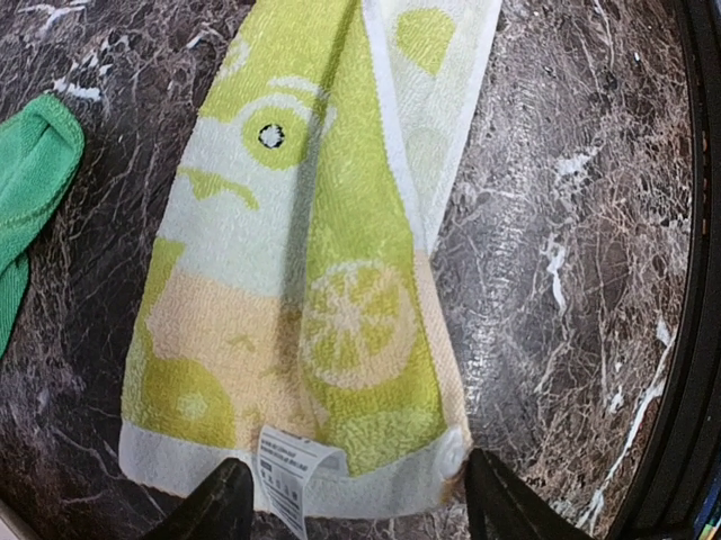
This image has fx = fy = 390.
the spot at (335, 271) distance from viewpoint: 116 mm.
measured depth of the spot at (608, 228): 143 mm.
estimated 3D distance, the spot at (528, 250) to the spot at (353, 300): 77 mm.
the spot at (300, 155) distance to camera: 134 mm.
